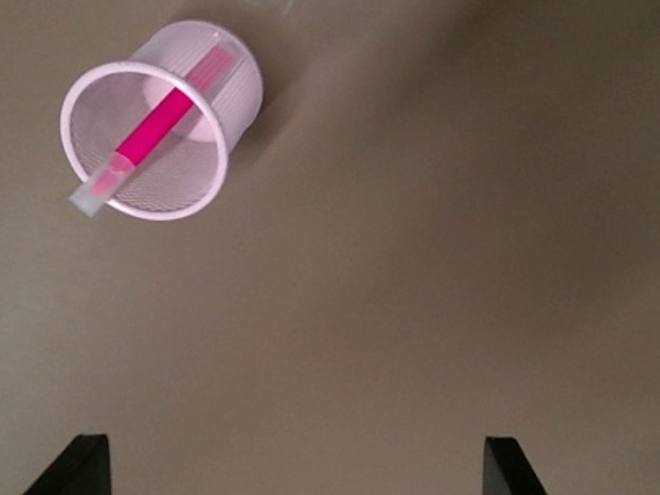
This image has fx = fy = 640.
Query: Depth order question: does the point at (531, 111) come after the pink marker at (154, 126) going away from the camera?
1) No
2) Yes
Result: 2) Yes
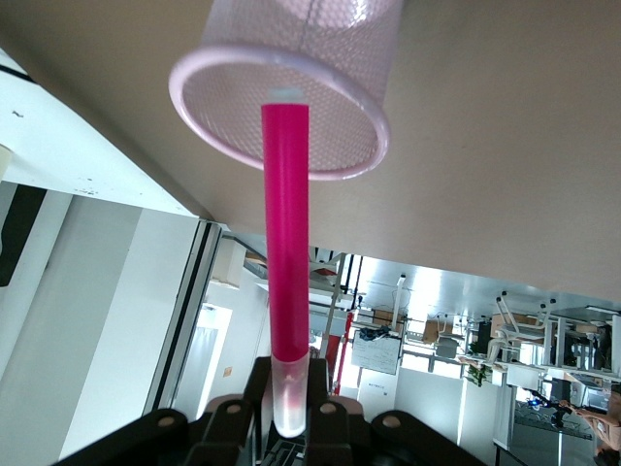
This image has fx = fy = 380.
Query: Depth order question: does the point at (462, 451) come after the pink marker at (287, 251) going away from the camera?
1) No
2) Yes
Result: 1) No
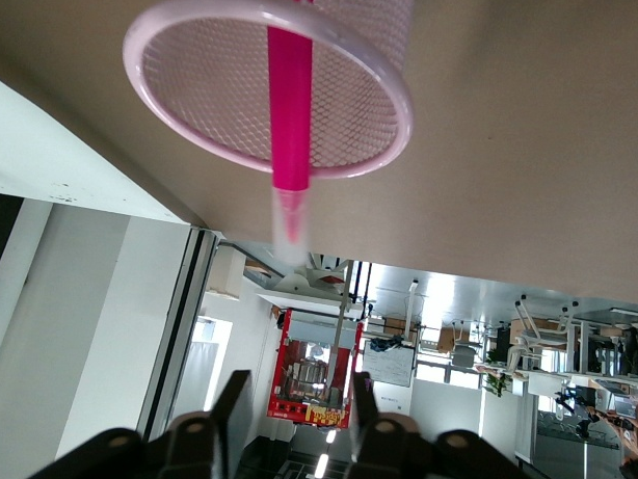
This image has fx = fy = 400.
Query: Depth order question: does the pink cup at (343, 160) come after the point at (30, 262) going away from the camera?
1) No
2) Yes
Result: 1) No
